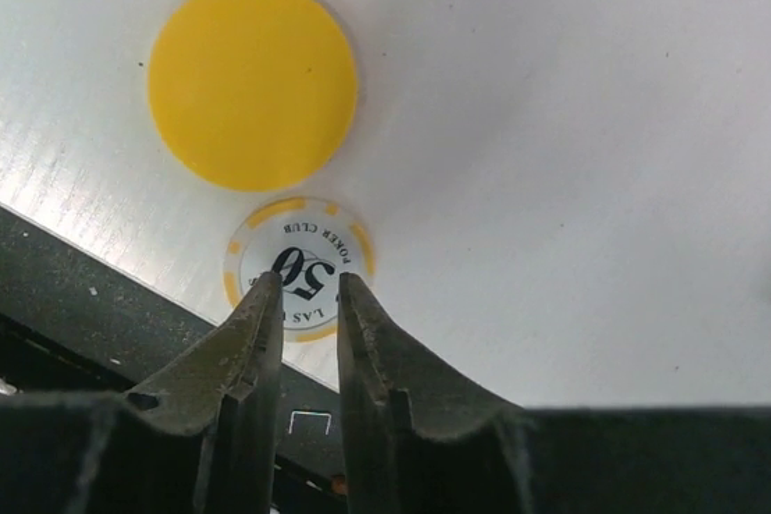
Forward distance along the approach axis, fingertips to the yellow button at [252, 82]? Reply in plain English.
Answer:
In the pointing direction, the distance still to close between the jaws and the yellow button at [252, 82] is 33 mm.
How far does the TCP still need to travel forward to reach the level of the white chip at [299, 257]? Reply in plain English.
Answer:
Projected onto the approach axis, the distance from the fingertips to the white chip at [299, 257] comes to 10 mm.
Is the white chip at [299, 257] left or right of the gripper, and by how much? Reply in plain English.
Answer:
The side offset from the fingertips to the white chip at [299, 257] works out to 3 mm left.
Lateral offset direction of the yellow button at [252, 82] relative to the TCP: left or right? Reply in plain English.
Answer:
The yellow button at [252, 82] is positioned to the gripper's left.
